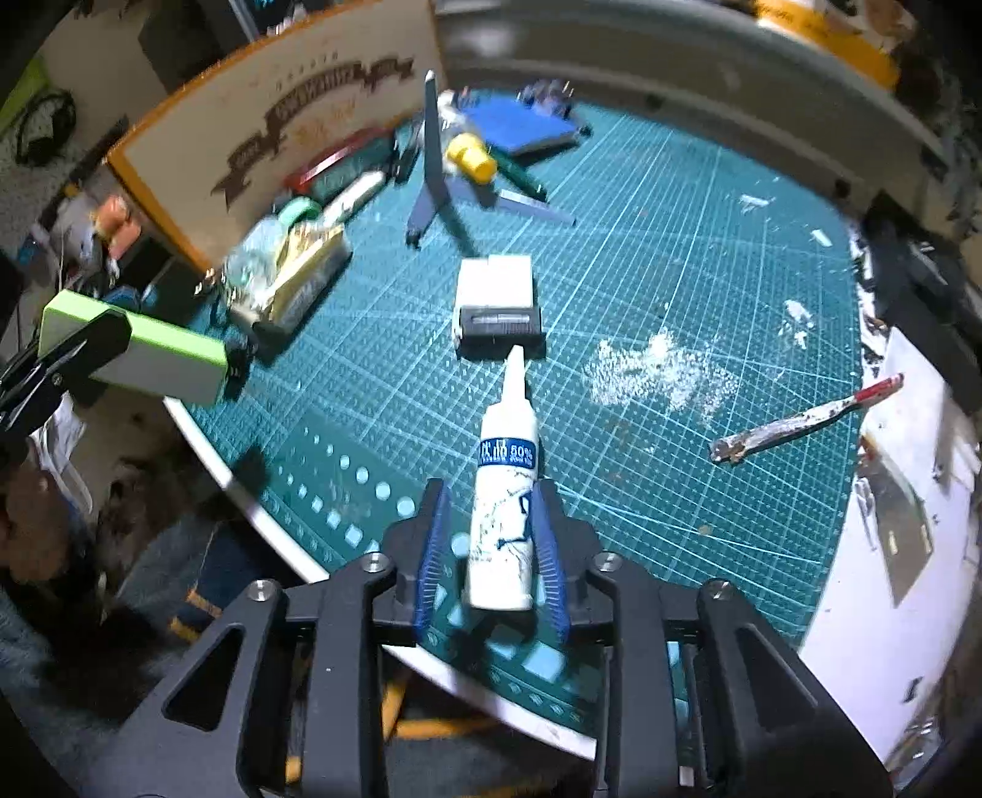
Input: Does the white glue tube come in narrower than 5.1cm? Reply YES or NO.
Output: YES.
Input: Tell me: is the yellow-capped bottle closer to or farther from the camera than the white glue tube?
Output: Farther.
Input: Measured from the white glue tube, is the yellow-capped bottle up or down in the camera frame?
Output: Up.
